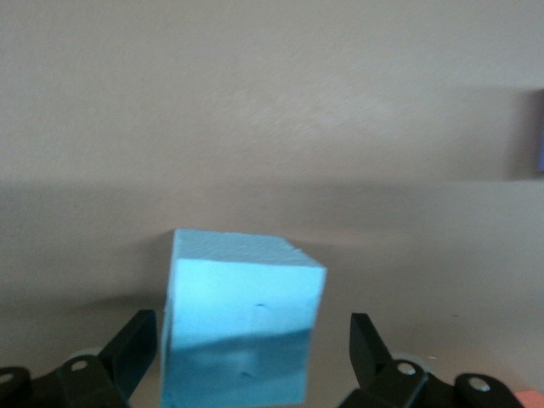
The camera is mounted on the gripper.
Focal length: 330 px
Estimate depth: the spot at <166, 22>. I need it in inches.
6.0
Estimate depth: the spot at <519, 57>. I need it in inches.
8.2
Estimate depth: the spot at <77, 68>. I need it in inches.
5.7
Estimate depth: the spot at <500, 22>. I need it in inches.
7.9
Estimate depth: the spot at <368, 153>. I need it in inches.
7.4
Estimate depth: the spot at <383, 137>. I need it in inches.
7.4
